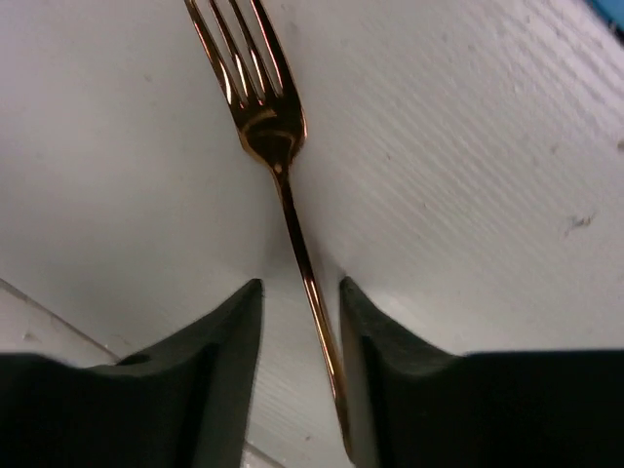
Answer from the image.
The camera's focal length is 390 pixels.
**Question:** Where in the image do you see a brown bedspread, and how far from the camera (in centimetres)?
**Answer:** can't see any brown bedspread

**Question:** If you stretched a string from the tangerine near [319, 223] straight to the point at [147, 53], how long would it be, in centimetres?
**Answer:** not in frame

**Question:** Is there a copper fork in view? Return a boolean.
**Answer:** true

